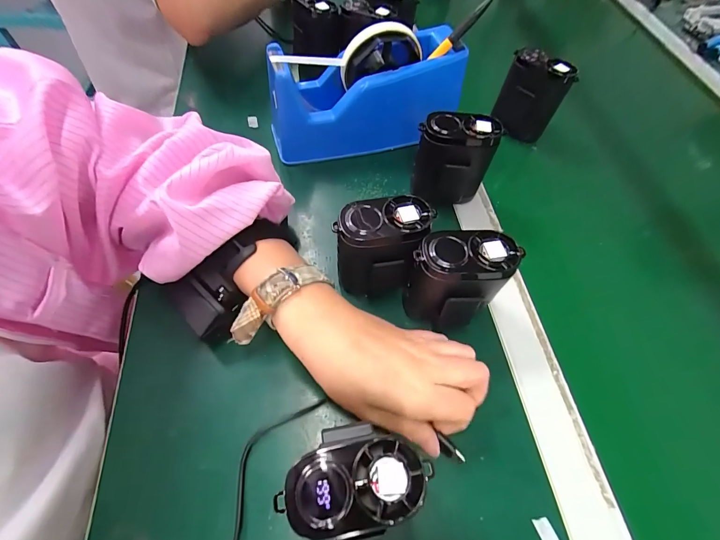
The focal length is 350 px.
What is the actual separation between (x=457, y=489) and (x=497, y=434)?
49 mm

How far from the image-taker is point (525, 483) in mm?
240

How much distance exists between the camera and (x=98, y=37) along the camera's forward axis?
0.526m

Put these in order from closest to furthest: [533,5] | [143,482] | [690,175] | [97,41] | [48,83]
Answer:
[48,83] < [143,482] < [97,41] < [690,175] < [533,5]

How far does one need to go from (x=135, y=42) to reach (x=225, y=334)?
0.540m

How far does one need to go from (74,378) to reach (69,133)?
170 millimetres

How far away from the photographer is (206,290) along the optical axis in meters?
0.259

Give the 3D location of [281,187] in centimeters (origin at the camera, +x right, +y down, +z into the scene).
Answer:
(-6.0, -6.3, 26.7)

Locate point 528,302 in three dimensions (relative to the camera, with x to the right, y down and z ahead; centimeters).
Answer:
(15.1, 3.0, 31.2)

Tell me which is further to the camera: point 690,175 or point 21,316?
point 690,175

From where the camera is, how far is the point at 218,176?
0.246m

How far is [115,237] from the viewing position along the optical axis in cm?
26.2

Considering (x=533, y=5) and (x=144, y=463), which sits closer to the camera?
(x=144, y=463)

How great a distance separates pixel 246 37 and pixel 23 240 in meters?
0.412

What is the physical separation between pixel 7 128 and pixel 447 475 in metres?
0.340

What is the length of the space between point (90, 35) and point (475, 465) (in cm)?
74.3

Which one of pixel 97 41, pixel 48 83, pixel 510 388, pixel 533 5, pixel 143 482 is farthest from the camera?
pixel 533 5

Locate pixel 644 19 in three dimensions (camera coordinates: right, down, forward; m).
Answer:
(0.533, -0.470, 0.653)

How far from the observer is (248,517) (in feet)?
0.728

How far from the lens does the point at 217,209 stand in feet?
0.753

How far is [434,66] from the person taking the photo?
34.6 cm

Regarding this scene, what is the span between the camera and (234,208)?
0.237m

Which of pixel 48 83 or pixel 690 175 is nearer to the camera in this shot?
pixel 48 83
